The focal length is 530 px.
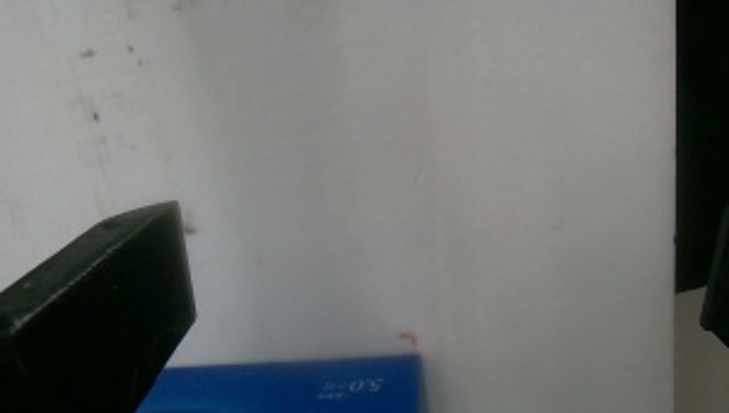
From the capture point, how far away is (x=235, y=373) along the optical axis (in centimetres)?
30.7

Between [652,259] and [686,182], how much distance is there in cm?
9.9

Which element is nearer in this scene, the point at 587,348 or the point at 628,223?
the point at 628,223

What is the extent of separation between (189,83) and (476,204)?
161 millimetres

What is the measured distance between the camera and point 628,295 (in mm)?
275

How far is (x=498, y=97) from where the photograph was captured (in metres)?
0.256

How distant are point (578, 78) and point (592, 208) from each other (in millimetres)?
67

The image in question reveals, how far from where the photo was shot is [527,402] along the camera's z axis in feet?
0.987

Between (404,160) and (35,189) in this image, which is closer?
(404,160)

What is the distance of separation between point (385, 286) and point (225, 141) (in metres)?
0.116

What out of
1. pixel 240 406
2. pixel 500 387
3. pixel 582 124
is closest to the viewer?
pixel 582 124

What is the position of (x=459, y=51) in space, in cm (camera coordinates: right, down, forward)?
(4.7, -7.5, 25.2)

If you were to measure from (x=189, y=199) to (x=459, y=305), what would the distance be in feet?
0.522

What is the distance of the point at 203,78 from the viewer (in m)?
0.271

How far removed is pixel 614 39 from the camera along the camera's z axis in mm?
242

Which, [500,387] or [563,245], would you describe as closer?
[563,245]

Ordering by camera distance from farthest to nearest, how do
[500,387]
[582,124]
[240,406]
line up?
[500,387]
[240,406]
[582,124]

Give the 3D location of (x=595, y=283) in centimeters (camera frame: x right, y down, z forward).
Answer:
(12.5, 4.2, 27.6)

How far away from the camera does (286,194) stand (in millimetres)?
283

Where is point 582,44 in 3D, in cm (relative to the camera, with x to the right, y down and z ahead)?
(10.5, -7.7, 24.4)

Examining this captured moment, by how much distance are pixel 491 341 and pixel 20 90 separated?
288mm

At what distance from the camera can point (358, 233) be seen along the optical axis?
28.4cm

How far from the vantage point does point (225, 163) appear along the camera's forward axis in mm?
282
